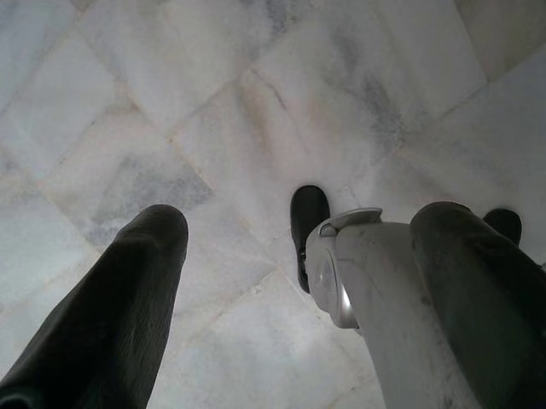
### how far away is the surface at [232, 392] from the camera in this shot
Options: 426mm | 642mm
642mm

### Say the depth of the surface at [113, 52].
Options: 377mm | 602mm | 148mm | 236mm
602mm

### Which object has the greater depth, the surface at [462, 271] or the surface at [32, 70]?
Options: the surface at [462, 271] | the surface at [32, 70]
the surface at [32, 70]

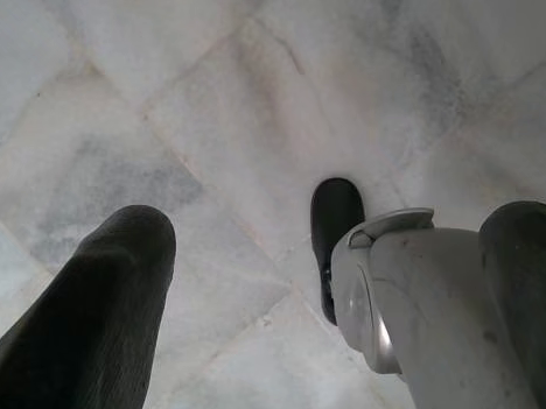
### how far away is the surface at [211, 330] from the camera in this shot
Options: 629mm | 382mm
629mm

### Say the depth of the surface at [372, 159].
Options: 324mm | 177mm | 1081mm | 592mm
592mm

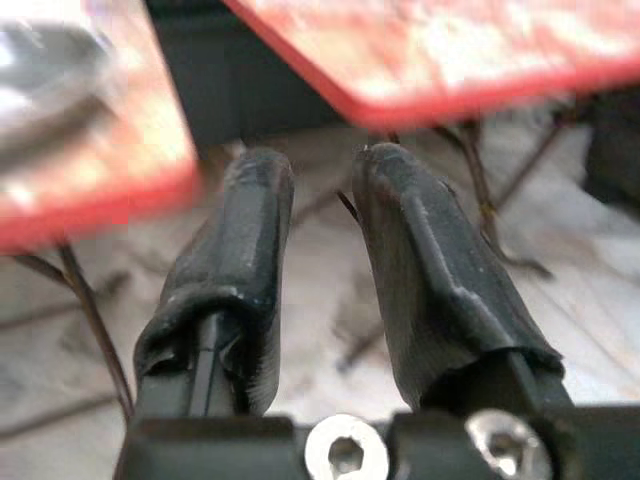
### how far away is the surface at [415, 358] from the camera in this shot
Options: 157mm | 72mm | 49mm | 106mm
72mm

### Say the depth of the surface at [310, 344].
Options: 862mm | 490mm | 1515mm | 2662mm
862mm

